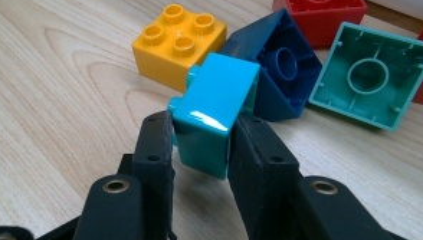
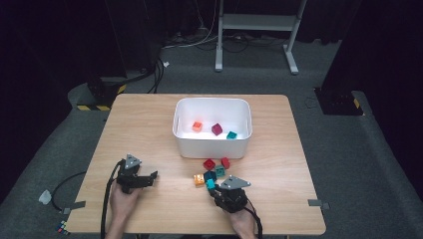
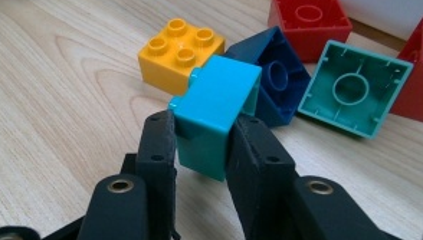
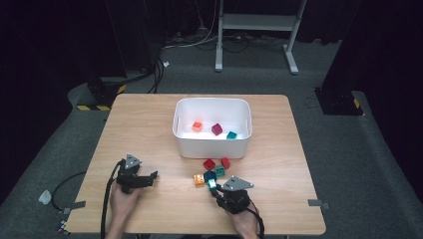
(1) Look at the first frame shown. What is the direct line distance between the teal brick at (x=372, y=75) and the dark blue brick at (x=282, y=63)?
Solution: about 3.3 centimeters
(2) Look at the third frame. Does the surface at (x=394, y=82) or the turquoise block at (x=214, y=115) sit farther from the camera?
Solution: the surface at (x=394, y=82)
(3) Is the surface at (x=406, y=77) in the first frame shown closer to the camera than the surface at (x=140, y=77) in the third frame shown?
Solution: yep
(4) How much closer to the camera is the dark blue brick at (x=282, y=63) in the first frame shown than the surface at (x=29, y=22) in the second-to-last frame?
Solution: 6.6 centimeters
